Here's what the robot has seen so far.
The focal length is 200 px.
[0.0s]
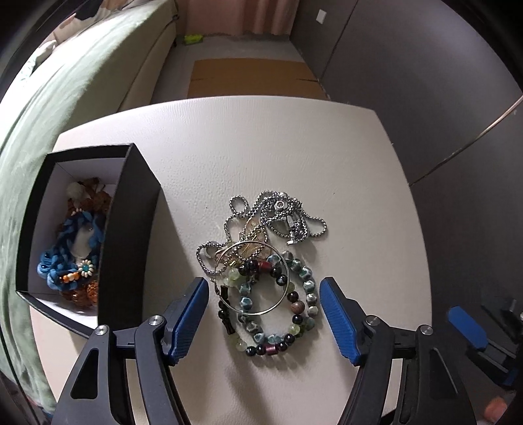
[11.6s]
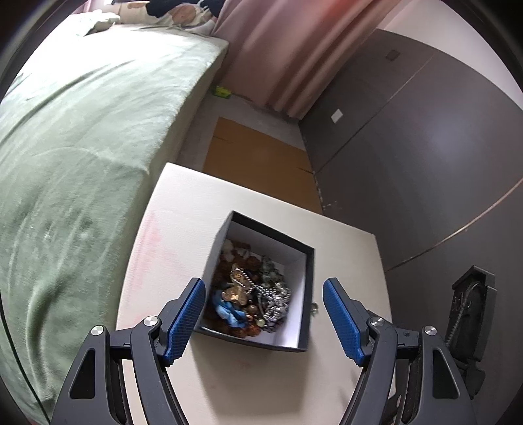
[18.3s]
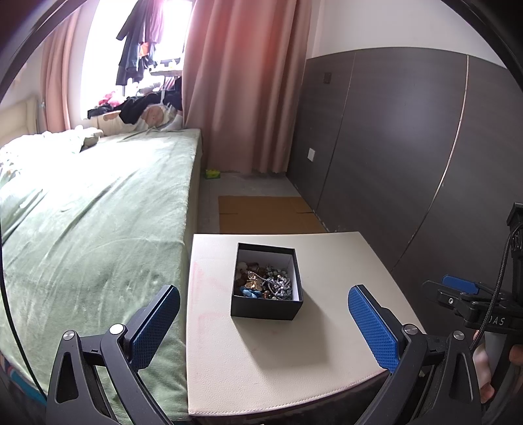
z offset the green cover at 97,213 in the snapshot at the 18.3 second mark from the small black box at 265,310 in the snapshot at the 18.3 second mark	16 cm.
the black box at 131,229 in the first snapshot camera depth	11 cm.
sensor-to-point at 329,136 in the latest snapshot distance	117 cm.
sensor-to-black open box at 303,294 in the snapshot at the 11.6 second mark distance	20 cm.
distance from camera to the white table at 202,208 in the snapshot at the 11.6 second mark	24 cm.
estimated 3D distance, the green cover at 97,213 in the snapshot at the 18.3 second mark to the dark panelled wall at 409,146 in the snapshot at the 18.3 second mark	112 cm.
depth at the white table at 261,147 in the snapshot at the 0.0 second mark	17 cm.
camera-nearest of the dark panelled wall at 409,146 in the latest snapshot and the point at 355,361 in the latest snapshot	The point at 355,361 in the latest snapshot.
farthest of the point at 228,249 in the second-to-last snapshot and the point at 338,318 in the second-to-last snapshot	The point at 228,249 in the second-to-last snapshot.
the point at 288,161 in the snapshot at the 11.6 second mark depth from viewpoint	119 cm.
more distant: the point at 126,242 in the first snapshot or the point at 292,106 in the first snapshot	The point at 292,106 in the first snapshot.
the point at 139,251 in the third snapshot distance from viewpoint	36 cm.
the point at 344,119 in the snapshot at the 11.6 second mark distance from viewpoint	104 cm.
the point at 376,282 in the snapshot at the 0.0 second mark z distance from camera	15 cm.
